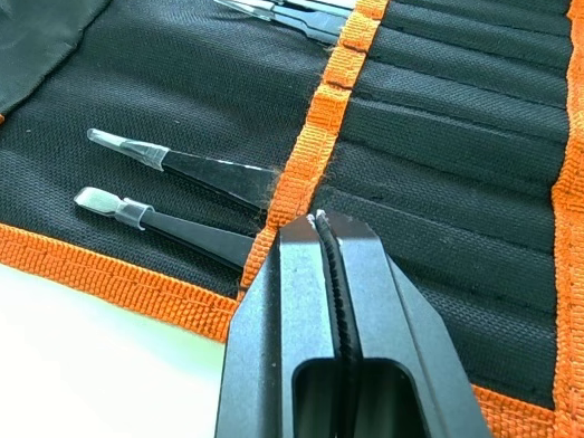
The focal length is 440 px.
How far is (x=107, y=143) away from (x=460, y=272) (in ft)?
0.325

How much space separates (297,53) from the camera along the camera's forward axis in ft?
0.444

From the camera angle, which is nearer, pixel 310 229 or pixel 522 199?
pixel 310 229

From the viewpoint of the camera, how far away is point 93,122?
0.123 meters

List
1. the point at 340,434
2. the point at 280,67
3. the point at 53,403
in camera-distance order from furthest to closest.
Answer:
the point at 280,67
the point at 53,403
the point at 340,434

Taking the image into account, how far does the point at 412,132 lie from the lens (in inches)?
4.67

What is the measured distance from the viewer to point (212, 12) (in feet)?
0.480

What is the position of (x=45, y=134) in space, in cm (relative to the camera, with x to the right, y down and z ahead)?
(-7.2, -2.4, 12.1)

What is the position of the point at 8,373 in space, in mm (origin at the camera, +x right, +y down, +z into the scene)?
(-65, 36, 98)

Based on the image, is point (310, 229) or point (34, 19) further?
point (34, 19)

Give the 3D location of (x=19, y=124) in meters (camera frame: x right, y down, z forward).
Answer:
(-0.081, -0.028, 0.123)

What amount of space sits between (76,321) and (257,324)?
0.062 metres

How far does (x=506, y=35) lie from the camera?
0.143 meters

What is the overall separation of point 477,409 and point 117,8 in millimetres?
158

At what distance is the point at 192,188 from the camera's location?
4.55 inches

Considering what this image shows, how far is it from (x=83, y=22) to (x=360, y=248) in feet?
0.425

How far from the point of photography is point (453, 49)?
0.137 metres

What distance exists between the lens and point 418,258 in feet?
0.348

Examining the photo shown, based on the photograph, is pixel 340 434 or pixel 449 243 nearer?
pixel 340 434

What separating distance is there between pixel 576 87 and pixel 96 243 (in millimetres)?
147

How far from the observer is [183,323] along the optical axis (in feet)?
0.326

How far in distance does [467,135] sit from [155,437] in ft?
0.346

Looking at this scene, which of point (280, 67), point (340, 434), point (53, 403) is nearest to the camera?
point (340, 434)
